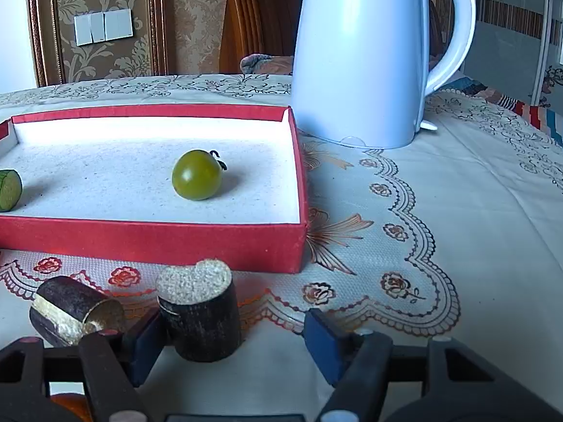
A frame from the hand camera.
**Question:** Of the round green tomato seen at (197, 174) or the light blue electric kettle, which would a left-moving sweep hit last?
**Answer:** The round green tomato

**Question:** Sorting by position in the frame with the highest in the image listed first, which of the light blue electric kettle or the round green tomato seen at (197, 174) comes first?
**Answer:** The light blue electric kettle

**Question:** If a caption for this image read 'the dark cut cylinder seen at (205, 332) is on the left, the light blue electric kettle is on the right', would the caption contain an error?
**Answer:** No

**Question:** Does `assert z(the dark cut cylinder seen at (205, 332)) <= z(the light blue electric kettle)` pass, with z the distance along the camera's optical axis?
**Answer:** Yes

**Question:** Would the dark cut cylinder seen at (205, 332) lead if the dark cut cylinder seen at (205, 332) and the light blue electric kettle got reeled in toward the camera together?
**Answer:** Yes

